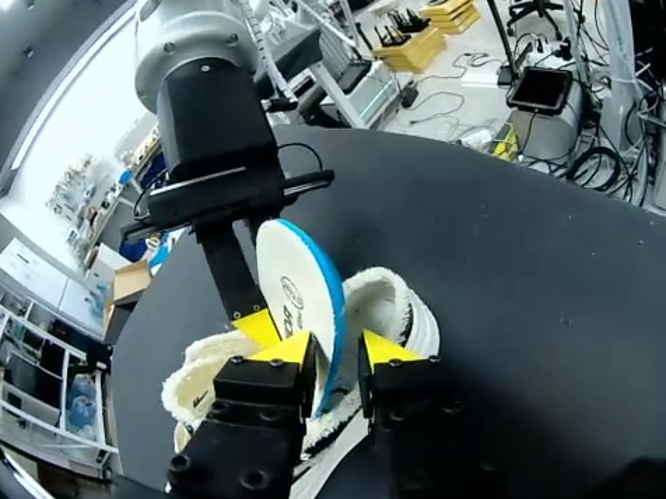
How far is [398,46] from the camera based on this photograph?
1.670 metres

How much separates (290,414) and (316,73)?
144.2cm

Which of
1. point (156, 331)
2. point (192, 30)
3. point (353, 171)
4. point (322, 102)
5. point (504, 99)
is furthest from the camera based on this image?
point (322, 102)

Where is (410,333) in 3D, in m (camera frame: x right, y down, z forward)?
(0.043, 0.047, 0.156)

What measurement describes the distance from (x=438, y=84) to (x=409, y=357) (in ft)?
6.459

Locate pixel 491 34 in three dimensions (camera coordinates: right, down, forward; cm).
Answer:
(123.0, -163.5, 158.0)

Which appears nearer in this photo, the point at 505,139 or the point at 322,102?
the point at 505,139

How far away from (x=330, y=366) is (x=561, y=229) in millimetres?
175

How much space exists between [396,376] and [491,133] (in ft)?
4.761

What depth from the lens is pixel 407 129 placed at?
1.555 m

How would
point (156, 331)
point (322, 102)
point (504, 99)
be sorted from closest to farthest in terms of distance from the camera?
point (156, 331) → point (504, 99) → point (322, 102)

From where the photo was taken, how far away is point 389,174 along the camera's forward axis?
28.5 cm

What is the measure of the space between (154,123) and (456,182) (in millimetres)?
4706

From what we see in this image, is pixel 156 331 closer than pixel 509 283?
No

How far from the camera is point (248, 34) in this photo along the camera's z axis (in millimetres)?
157

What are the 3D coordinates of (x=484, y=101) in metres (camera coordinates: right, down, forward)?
(0.831, -0.796, 1.313)

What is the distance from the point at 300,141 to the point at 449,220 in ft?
0.985

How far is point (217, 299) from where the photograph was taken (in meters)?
0.357

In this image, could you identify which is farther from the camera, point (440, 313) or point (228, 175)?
point (440, 313)

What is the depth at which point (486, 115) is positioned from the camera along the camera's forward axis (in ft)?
4.156

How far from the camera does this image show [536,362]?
0.134 metres

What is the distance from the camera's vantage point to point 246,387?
3.01 inches

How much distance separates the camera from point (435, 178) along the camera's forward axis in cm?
24.8
